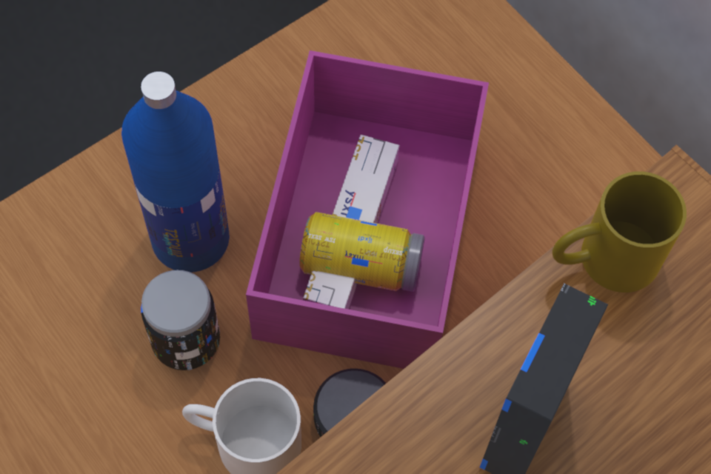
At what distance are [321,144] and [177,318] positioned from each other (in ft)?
1.038

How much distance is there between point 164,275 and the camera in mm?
1303

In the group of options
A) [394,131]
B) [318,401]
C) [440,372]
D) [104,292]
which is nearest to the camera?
[440,372]

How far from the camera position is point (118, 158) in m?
1.486

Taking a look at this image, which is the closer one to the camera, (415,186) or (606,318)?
(606,318)

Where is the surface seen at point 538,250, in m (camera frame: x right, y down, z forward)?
(0.206, 0.015, 1.444)

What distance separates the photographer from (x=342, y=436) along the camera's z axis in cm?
104.9

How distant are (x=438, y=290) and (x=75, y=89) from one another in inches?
45.88

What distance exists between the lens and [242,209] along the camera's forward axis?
57.47 inches

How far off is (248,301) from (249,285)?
0.061 ft

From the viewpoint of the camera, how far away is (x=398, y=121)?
4.910 feet

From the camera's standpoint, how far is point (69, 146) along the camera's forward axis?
2.302 m

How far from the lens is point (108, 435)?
1.339 m

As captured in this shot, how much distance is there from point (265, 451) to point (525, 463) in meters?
0.422

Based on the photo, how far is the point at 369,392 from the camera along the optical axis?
52.33 inches

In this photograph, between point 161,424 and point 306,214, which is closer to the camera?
point 161,424

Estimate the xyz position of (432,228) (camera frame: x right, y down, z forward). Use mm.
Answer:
(87, -10, 1451)
